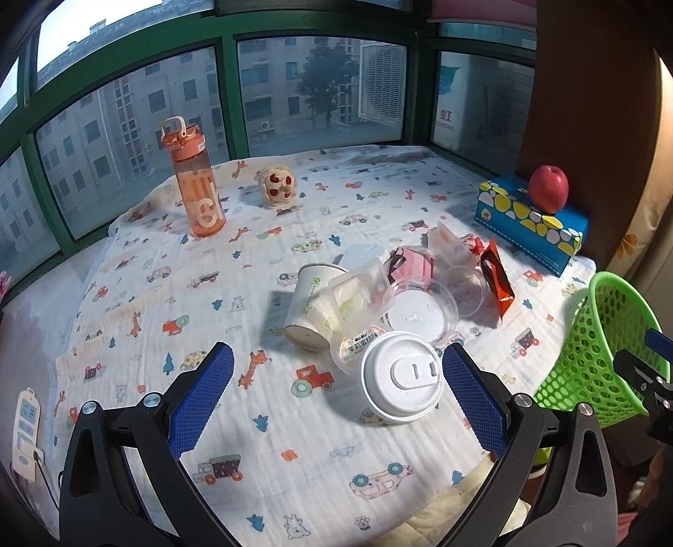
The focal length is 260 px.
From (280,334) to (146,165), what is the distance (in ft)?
1.99

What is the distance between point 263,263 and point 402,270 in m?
0.21

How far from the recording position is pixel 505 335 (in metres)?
0.28

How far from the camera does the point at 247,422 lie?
0.714 feet

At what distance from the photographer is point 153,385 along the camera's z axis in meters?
0.24

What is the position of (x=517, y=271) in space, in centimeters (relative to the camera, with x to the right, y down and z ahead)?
(30.1, -0.1, 36.2)

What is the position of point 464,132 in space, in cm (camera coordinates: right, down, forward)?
(54.2, -59.9, 90.5)

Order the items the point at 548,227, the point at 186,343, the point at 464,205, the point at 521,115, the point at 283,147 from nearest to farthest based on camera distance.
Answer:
1. the point at 186,343
2. the point at 548,227
3. the point at 464,205
4. the point at 283,147
5. the point at 521,115

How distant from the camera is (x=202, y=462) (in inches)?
7.02

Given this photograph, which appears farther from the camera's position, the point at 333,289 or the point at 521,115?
the point at 521,115

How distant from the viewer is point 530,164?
0.43 m

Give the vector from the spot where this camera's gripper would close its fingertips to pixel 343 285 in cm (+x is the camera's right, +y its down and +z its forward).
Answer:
(0.5, -2.1, 15.3)

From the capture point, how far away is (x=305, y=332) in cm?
25.3

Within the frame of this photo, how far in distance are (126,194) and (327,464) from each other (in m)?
0.77

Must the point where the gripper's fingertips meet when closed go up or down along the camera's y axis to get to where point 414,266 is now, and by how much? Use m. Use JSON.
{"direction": "up", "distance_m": 0.043}

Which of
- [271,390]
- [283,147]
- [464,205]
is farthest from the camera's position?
[283,147]

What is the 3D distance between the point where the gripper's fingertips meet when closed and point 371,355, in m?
0.11

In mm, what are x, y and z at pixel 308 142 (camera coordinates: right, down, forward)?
(-92, -394, 713)

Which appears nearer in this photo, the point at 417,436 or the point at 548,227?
the point at 417,436

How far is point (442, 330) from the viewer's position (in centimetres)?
29.4

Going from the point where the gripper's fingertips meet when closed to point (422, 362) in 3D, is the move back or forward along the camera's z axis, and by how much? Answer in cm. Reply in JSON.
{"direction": "forward", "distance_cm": 9.9}

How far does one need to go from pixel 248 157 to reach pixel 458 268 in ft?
1.98

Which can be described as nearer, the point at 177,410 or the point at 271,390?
the point at 177,410

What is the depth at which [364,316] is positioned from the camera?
27.4cm

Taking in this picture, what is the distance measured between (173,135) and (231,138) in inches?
11.68

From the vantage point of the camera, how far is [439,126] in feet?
3.22

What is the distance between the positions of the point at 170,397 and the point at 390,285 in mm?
278
